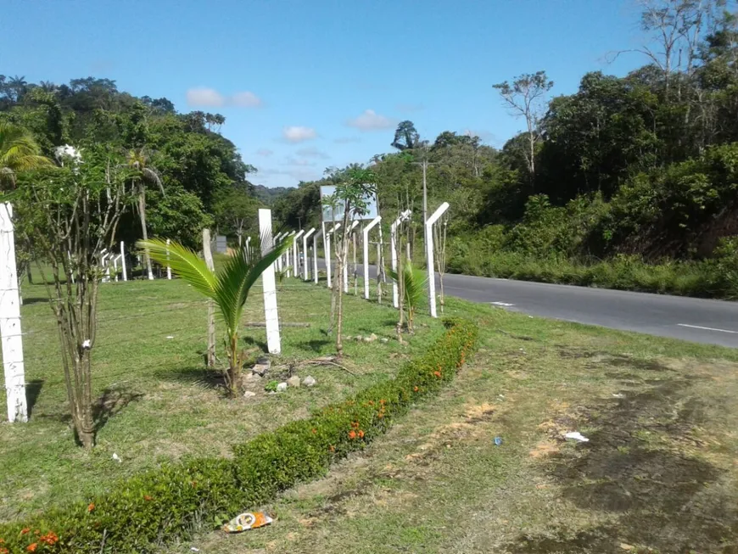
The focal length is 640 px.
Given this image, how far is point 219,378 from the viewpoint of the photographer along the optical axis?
645 cm

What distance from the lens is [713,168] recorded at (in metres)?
20.0

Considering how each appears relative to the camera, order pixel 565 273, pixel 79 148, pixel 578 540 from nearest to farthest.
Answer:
pixel 578 540, pixel 79 148, pixel 565 273

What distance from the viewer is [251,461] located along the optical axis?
4043 mm

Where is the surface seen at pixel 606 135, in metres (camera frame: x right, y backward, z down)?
(10.08, -27.05, -6.02)

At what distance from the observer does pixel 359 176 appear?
7211 millimetres

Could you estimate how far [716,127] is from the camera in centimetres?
2327

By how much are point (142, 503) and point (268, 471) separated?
35.7 inches

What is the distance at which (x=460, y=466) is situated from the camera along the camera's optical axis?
4.69m

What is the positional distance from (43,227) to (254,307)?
974 centimetres

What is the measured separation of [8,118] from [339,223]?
56.1ft

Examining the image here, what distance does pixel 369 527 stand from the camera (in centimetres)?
373

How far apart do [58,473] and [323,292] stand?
43.4ft

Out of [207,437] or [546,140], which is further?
[546,140]

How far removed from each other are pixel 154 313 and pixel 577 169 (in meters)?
22.7

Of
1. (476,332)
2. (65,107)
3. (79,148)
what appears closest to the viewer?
(79,148)

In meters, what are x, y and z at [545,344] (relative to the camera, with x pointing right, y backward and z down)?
(2.67, -9.66, 1.02)

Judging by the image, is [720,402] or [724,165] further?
[724,165]

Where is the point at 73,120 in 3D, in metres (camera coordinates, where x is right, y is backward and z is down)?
(-13.04, -28.08, -6.92)

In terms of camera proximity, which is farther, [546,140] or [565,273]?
[546,140]

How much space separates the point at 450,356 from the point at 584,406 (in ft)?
5.65

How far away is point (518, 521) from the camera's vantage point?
12.5 feet

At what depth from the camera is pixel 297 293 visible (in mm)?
16938
